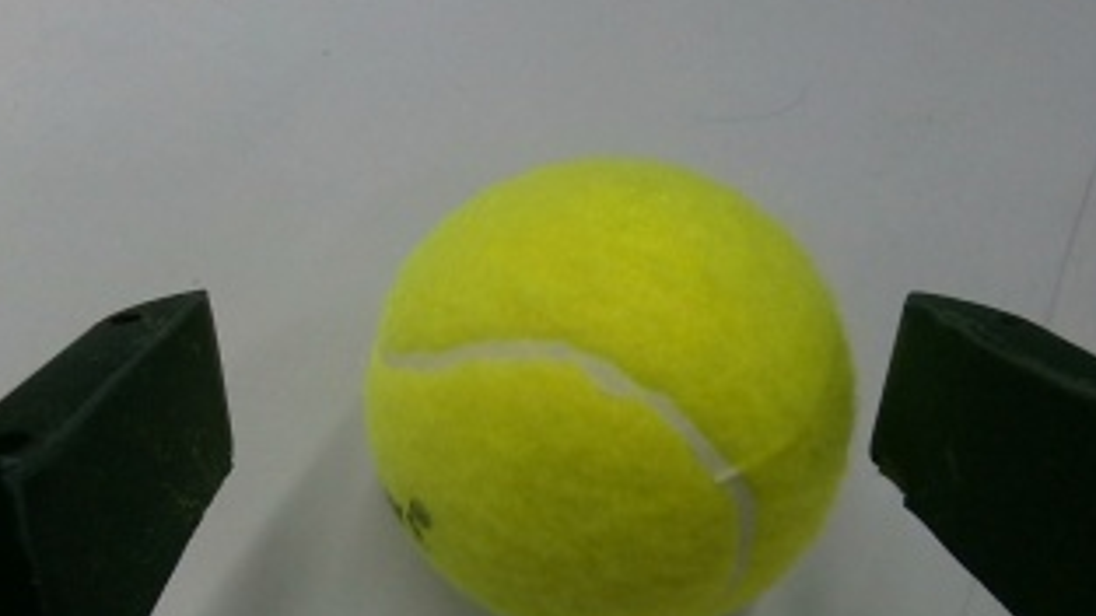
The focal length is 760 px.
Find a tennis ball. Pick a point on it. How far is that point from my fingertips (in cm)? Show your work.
Where the fingertips would meet: pixel (537, 363), depth ≈ 10.8 cm
Tennis ball: pixel (611, 383), depth ≈ 7.8 cm
Ahead = object depth - fingertip depth = 7.8 - 10.8 = -3.0 cm
Right of the fingertips ≈ 0.6 cm
Down from the fingertips ≈ 0.3 cm
Distance = √(ahead² + right² + down²) = √((-3.0)² + 0.6² + 0.3²) = 3.1 cm
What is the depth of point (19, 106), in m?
0.158
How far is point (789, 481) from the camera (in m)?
0.084
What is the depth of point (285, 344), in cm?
14.2
